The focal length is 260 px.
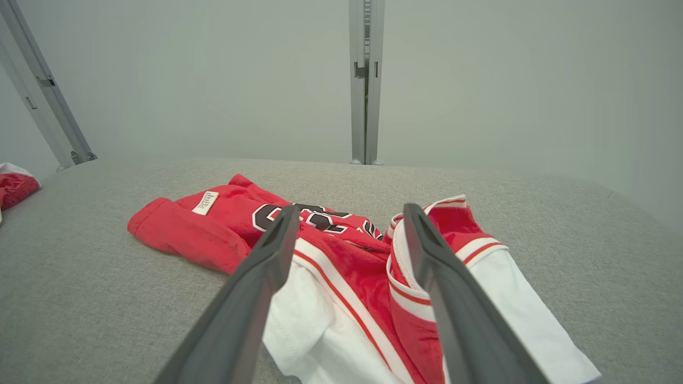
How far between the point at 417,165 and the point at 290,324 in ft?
2.133

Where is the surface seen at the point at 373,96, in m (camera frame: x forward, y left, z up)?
(0.674, -0.081, 0.243)

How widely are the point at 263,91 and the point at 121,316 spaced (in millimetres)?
623

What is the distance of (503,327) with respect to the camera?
6.2 centimetres

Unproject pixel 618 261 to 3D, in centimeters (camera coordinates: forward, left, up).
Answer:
(25.8, -28.4, -7.2)

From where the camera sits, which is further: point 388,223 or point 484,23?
point 484,23

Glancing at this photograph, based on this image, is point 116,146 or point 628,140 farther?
point 116,146

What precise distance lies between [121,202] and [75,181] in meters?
0.177

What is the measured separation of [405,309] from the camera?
0.175m

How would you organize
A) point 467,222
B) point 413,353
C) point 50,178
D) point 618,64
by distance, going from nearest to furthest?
point 413,353 < point 467,222 < point 50,178 < point 618,64

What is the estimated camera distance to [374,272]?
0.723 feet

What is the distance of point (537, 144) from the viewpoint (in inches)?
25.85

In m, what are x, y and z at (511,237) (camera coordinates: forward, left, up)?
(0.288, -0.188, -0.052)

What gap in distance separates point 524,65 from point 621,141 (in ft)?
1.036

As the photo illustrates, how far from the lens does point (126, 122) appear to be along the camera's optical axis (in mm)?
838

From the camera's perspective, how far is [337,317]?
0.618ft

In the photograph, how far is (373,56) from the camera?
62.6 cm

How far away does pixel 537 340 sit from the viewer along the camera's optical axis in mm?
191

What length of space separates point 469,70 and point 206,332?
70.5 cm

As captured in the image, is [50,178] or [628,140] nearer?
[50,178]

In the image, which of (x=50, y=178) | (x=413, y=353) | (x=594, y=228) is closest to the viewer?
(x=413, y=353)

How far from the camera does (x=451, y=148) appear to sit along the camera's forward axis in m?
0.704

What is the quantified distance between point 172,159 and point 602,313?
25.74 inches
